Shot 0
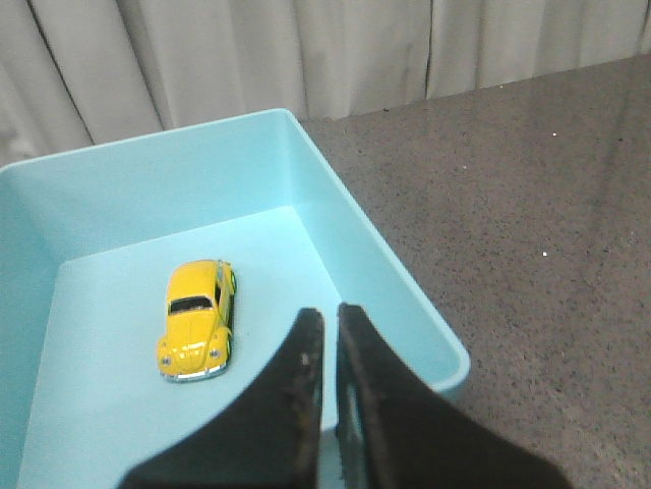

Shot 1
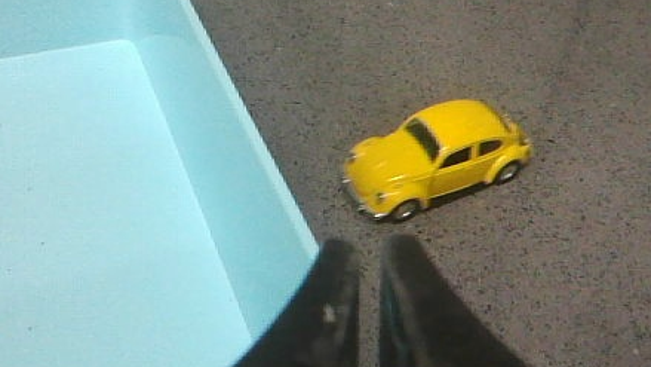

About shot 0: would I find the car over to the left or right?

Left.

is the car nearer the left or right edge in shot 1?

Right.

